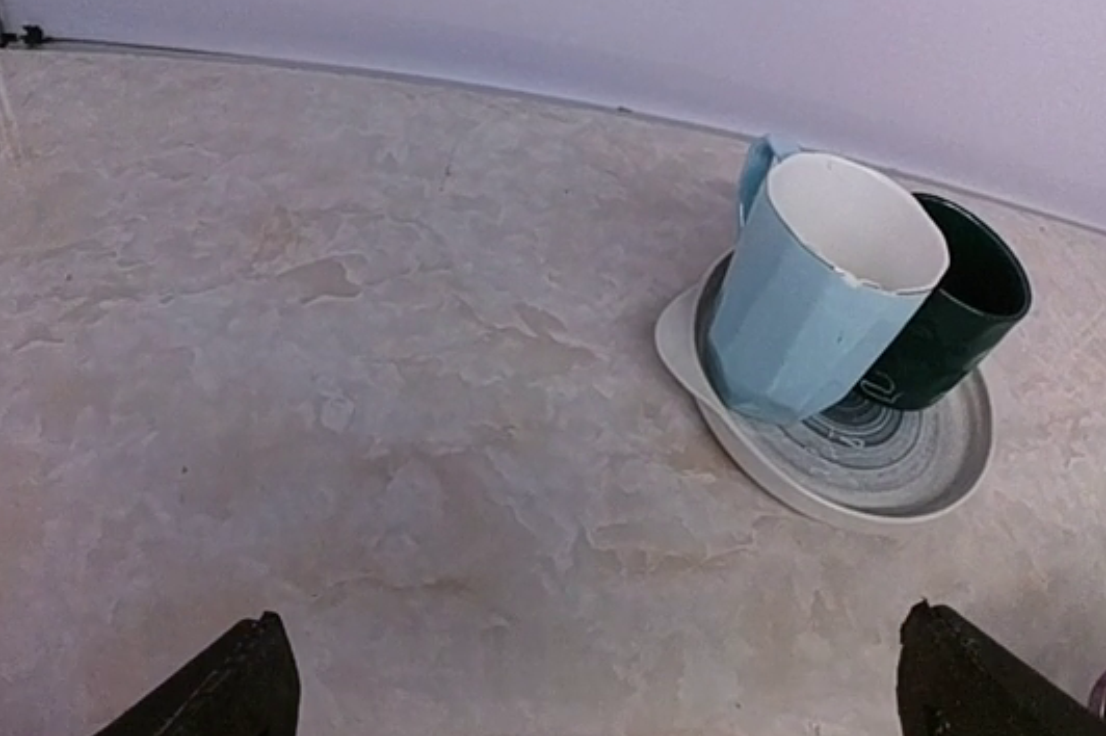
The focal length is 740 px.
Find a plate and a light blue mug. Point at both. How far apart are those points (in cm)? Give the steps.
Plate: pixel (861, 466), depth ≈ 34.1 cm
Light blue mug: pixel (820, 283), depth ≈ 26.1 cm
Difference in the image plane ≈ 10.2 cm
Depth difference = 34.1 - 26.1 = 8.0 cm
Total distance = √(difference in the image plane² + depth difference²) = √(10.2² + 8.0²) = 13.0 cm
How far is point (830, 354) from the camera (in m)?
0.285
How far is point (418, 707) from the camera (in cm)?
23.1
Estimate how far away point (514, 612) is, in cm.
26.6
